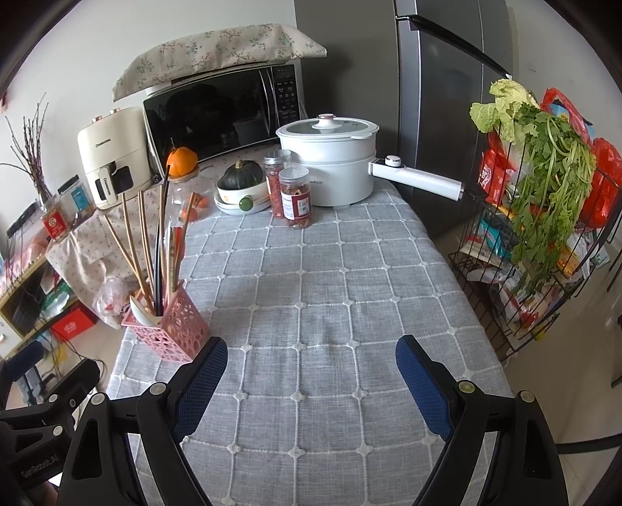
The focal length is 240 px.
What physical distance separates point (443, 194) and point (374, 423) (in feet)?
1.395

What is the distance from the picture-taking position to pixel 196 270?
427mm

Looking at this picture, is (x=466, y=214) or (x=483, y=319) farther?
(x=466, y=214)

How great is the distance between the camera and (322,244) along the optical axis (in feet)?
1.478

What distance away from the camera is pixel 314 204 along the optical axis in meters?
0.525

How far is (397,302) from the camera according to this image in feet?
1.124

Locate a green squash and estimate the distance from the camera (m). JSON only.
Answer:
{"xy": [240, 175], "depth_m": 0.507}

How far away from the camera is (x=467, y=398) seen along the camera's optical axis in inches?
2.45

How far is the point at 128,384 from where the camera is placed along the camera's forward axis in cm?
25.9

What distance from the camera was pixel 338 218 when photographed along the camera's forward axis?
50.5 cm

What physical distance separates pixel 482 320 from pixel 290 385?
0.458 m

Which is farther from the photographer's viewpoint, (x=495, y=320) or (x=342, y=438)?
(x=495, y=320)

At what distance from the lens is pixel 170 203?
0.634 meters

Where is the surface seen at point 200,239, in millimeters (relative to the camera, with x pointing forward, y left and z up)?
(497, 254, 77)

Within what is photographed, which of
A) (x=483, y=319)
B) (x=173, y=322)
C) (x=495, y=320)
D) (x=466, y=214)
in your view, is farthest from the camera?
(x=466, y=214)

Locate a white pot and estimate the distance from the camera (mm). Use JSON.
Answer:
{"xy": [331, 164], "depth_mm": 446}

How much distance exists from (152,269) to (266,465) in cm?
27.3

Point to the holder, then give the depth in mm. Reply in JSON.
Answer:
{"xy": [168, 326], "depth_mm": 241}

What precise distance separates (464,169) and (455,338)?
30.28 inches

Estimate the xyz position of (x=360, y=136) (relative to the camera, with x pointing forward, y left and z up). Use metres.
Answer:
(0.398, -0.091, 0.263)
